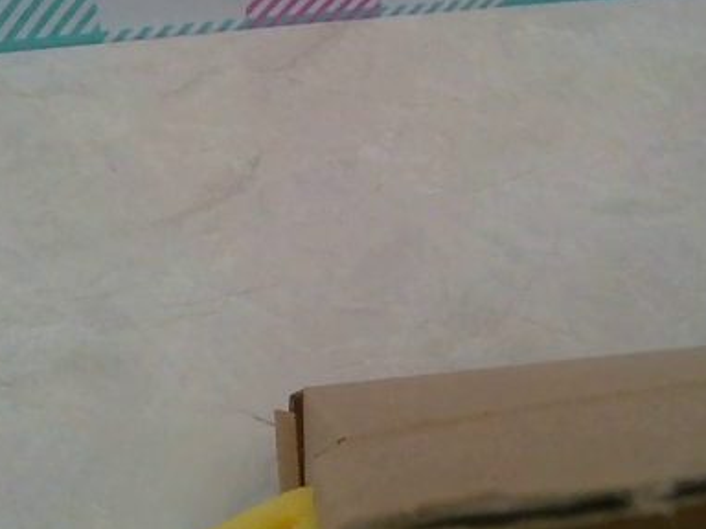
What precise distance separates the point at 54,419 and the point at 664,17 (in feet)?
1.382

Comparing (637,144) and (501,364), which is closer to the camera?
(501,364)

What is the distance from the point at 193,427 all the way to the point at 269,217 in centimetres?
10.4

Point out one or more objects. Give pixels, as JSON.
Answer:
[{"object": "paper box", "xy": [616, 432]}]

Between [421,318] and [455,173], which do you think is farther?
[455,173]

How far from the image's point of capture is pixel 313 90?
37.6cm

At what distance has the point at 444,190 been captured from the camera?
13.02 inches

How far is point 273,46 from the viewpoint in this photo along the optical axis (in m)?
0.403

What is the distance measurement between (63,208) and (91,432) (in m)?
0.113

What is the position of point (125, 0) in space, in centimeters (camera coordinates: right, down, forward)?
(-13.2, -15.4, 41.4)

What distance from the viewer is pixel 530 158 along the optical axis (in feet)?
1.148

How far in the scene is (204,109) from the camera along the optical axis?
1.182ft

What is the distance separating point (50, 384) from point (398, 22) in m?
0.292

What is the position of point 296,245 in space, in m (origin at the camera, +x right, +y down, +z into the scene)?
(-0.023, -0.008, 0.300)

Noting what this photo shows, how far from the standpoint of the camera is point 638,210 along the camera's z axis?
0.329 m

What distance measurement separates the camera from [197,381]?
25.2cm

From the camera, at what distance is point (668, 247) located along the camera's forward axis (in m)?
0.314

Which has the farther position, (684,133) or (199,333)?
(684,133)
